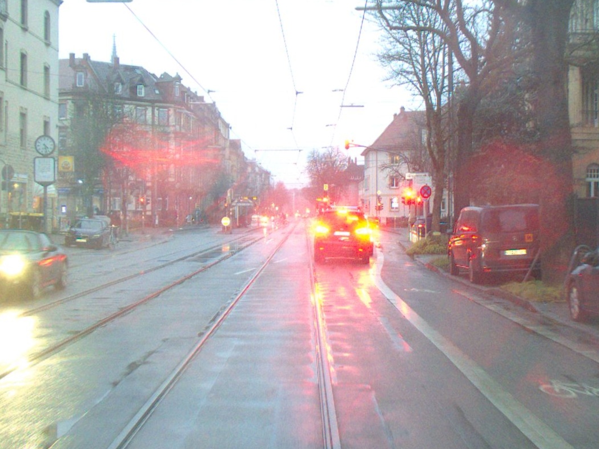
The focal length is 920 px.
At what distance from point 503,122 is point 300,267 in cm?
2065

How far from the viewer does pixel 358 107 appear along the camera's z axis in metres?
63.4

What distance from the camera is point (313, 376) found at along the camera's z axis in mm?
8810

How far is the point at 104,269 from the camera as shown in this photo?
27202 mm

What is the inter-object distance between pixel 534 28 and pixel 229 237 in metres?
55.4

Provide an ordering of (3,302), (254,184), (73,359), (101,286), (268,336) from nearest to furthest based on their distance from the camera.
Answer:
1. (73,359)
2. (268,336)
3. (3,302)
4. (101,286)
5. (254,184)

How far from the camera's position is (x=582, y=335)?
12617mm

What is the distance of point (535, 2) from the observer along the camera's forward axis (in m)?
17.9

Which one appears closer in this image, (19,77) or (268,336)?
(268,336)

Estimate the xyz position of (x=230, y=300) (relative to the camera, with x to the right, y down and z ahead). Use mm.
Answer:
(-1254, 1321, 16881)

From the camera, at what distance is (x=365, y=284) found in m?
20.8

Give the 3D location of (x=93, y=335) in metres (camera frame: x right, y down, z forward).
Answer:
(-2.64, 1.36, 11.97)

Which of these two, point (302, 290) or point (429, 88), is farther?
point (429, 88)

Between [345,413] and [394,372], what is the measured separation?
2121 mm

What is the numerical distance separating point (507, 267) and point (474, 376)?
1349cm

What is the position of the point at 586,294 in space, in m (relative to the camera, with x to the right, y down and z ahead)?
(4.41, 1.03, 14.07)

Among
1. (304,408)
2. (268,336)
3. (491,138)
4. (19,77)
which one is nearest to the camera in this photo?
(304,408)

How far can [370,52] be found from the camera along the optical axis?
41.8 metres

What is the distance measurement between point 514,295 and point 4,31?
3815 cm

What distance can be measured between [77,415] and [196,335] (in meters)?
4.64

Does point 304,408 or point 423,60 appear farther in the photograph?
point 423,60

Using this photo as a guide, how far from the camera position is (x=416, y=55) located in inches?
1588

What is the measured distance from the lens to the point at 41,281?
57.0ft
